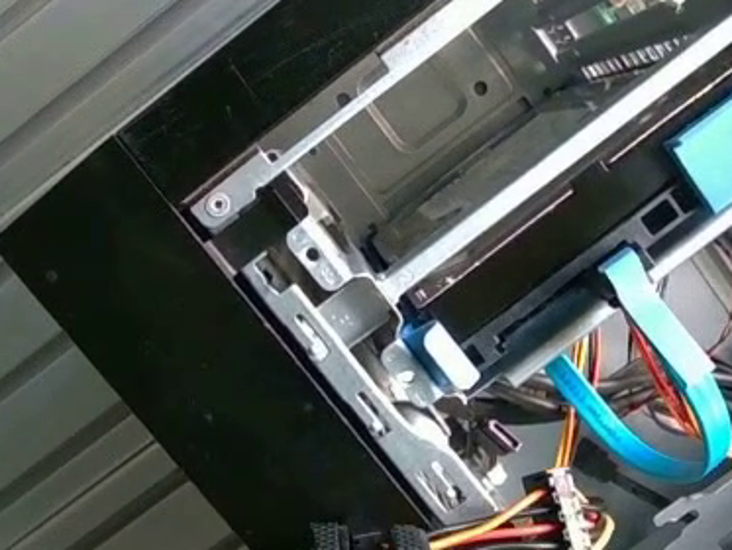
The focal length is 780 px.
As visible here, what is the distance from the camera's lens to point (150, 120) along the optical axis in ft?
0.504

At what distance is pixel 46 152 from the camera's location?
0.324m

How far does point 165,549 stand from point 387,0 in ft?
0.943

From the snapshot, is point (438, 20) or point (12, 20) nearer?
point (438, 20)

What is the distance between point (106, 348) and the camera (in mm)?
161

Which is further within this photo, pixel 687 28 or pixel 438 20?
pixel 687 28

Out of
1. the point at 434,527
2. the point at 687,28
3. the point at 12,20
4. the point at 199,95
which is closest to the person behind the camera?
the point at 199,95

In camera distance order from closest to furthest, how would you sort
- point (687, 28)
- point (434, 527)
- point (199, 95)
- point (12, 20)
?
point (199, 95) → point (434, 527) → point (687, 28) → point (12, 20)

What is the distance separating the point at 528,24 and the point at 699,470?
0.642 ft

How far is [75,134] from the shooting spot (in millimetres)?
323

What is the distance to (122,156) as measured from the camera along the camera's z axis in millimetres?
154

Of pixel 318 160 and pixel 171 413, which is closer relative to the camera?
pixel 171 413

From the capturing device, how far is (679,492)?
345mm

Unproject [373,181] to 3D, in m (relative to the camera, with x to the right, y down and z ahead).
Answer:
(0.003, -0.040, 0.329)

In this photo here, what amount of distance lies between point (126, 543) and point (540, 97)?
0.889 ft

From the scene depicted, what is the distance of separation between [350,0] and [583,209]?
0.073 metres

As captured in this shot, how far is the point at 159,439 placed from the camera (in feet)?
0.542

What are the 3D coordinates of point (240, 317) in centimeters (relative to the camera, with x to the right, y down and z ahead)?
(-2.6, 0.9, 16.2)

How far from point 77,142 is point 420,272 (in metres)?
0.205

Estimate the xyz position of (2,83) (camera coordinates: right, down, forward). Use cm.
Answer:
(-15.4, -8.1, 31.8)

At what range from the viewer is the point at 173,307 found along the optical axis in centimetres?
16.0

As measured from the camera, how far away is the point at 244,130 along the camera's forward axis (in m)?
0.156
